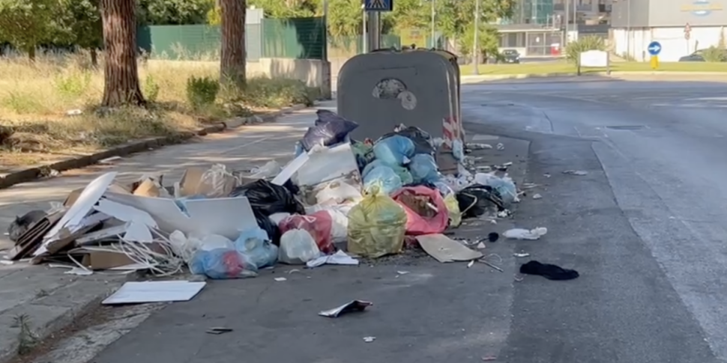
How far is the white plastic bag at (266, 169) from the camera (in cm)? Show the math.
Endpoints: (249, 177), (280, 164)
True size ≈ 39.7 cm
Size in the image = √((280 - 249)² + (177 - 164)²) = 34 px
Focal length ≈ 880 px
Depth = focal length × true size / size in the image = 880 × 39.7 / 34 = 1027.5 cm
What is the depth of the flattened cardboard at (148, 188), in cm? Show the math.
Endpoints: (133, 192), (159, 192)
True size ≈ 26.2 cm
Size in the image = 159 - 133 = 26 px
Depth = focal length × true size / size in the image = 880 × 26.2 / 26 = 886.8 cm
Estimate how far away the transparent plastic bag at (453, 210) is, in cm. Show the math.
Endpoints: (449, 192), (456, 226)
True size ≈ 35.9 cm
Size in the image = √((456 - 449)² + (226 - 192)²) = 35 px
Depth = focal length × true size / size in the image = 880 × 35.9 / 35 = 902.6 cm
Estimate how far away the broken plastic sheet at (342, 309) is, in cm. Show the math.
Endpoints: (318, 315), (372, 302)
True size ≈ 38.5 cm
Size in the image = √((372 - 318)² + (315 - 302)²) = 56 px
Depth = focal length × true size / size in the image = 880 × 38.5 / 56 = 605.0 cm
